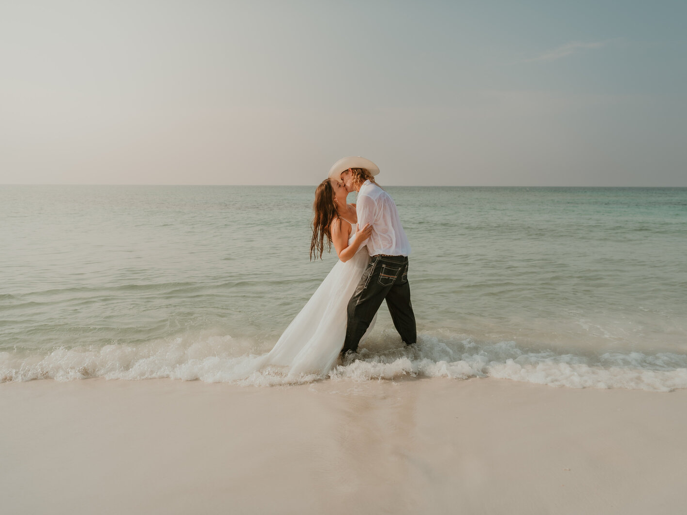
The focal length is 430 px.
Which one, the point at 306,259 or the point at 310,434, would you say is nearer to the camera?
the point at 310,434

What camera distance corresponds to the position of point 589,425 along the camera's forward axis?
3322 mm

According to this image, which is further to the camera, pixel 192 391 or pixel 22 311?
pixel 22 311

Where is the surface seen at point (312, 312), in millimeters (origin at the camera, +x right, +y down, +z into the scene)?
(-332, 588, 4581)

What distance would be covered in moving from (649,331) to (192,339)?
20.1 ft

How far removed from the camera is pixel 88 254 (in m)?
11.3

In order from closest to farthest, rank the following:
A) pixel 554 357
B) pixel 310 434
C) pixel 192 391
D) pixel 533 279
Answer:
pixel 310 434 → pixel 192 391 → pixel 554 357 → pixel 533 279

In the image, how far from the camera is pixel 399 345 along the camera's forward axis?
16.9ft

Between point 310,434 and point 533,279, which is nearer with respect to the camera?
point 310,434

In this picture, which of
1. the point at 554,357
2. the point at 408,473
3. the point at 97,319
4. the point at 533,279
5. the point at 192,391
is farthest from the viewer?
the point at 533,279

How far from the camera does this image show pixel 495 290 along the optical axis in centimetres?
789

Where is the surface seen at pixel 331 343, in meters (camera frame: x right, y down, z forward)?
(-0.13, 0.90, 4.47)

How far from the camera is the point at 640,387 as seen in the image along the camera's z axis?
160 inches

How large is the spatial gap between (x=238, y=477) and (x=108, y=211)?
33578 mm

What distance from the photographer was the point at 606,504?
2464mm

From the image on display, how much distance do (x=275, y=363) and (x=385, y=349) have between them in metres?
1.34

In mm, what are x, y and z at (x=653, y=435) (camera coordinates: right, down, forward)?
(2302, 1322, 3205)

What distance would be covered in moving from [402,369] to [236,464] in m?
2.10

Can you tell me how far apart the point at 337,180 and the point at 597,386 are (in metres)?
3.23

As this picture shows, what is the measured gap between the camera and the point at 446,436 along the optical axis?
317 centimetres

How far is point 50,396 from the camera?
3.94m

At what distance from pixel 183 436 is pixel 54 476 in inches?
31.6

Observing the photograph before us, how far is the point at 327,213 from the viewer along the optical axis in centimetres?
447
